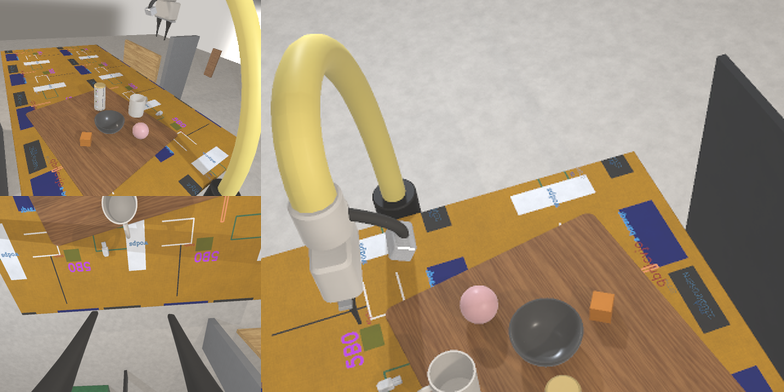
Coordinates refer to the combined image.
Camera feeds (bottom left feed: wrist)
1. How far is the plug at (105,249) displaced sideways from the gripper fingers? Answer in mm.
Left: 88 mm
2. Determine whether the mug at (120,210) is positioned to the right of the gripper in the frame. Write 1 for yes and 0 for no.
0
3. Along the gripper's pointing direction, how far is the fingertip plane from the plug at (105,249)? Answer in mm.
337 mm
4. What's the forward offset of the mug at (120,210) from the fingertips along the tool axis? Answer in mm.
348 mm
